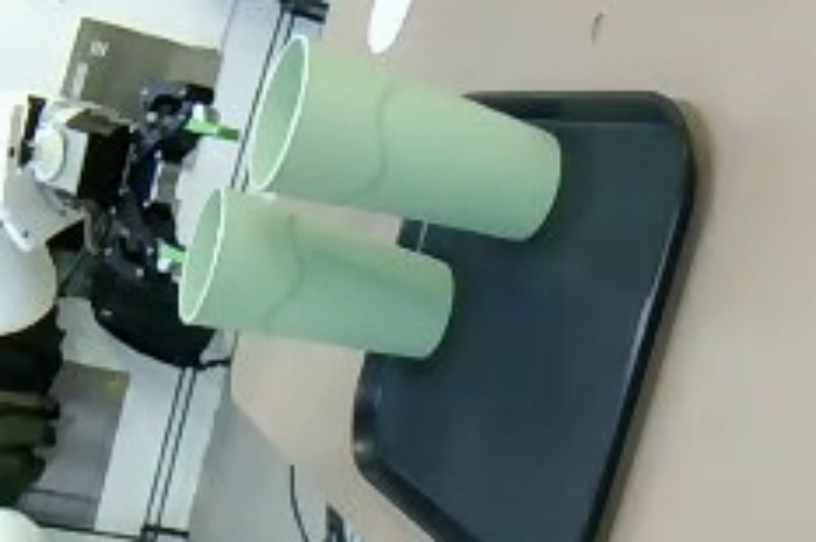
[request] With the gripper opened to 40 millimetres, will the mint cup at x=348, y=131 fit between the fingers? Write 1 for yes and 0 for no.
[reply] 0
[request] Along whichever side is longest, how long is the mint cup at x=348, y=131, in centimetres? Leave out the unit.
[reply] 17.1
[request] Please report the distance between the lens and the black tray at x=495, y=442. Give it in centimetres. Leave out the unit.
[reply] 71.0
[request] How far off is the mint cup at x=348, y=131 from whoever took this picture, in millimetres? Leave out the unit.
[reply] 627
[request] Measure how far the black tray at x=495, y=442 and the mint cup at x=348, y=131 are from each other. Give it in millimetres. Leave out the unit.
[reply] 193
